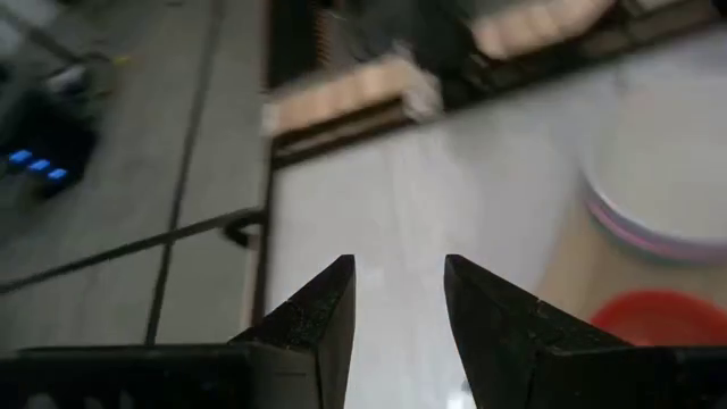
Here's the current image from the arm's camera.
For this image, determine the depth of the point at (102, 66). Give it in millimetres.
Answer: Approximately 3303 mm.
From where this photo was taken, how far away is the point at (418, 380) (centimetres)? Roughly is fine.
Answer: 44 cm, roughly.
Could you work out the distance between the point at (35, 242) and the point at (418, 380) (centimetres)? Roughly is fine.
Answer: Somewhere around 328 cm.
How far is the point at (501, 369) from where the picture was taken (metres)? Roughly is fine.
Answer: Its depth is about 0.07 m.
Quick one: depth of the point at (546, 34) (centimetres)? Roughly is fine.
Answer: 54 cm from the camera.
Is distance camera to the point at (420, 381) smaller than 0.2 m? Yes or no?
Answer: No.
